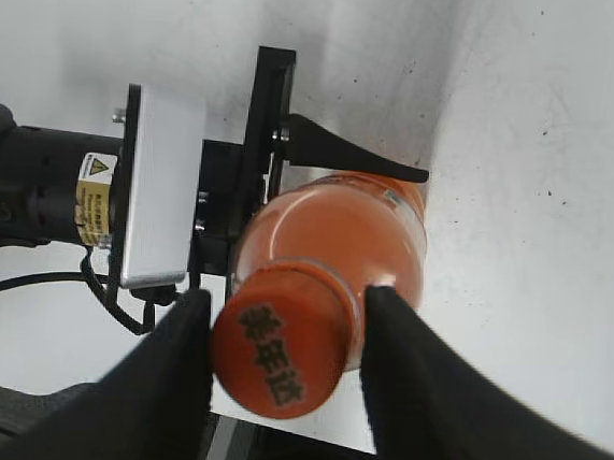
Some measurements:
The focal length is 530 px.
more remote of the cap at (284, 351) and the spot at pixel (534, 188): spot at pixel (534, 188)
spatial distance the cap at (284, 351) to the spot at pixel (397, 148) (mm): 240
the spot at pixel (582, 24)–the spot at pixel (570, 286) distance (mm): 150
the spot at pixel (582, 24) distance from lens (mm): 294
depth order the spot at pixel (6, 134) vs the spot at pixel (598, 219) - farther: spot at pixel (598, 219)
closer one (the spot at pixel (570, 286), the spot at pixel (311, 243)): spot at pixel (311, 243)
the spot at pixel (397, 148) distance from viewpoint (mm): 328
